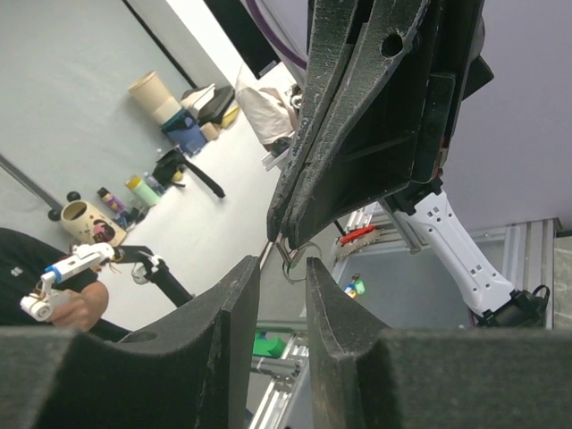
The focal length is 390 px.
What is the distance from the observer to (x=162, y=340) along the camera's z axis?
2.69 inches

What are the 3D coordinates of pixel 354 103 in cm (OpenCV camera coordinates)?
(2.5, -4.1, 14.1)

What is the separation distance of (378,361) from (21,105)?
293.0cm

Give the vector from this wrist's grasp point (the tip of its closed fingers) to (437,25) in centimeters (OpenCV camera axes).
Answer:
(6.2, -9.3, 0.1)

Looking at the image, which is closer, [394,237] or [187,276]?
[394,237]

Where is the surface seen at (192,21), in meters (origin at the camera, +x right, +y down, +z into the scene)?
(-0.732, -1.517, 3.038)

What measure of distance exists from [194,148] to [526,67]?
2.57m

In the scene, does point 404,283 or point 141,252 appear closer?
point 404,283

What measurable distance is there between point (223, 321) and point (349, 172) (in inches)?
3.70

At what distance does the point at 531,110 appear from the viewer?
25.19 inches

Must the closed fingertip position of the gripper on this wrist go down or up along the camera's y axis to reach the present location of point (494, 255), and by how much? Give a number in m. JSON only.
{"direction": "down", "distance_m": 0.068}

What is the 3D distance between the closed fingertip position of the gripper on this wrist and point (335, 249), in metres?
1.04

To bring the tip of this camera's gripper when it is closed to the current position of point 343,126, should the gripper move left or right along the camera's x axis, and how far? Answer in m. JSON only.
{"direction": "right", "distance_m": 0.022}

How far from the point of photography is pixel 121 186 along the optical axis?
2.68m

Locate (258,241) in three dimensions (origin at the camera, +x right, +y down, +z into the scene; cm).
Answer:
(-21.5, 21.6, 309.3)

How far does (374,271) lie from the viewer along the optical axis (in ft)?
3.27

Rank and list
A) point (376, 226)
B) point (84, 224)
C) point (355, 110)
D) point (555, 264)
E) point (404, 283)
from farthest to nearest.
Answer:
1. point (84, 224)
2. point (376, 226)
3. point (404, 283)
4. point (555, 264)
5. point (355, 110)

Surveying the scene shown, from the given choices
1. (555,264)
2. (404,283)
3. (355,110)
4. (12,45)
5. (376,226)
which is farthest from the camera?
(12,45)

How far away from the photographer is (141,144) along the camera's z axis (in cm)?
285.0

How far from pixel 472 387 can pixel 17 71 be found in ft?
9.96

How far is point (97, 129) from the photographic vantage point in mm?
2665

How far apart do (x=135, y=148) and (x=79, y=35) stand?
2.799ft

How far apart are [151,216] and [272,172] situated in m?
1.16

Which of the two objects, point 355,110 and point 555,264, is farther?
point 555,264

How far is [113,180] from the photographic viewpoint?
2.66 meters

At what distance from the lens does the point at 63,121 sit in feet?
8.28

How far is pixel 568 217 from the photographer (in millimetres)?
754
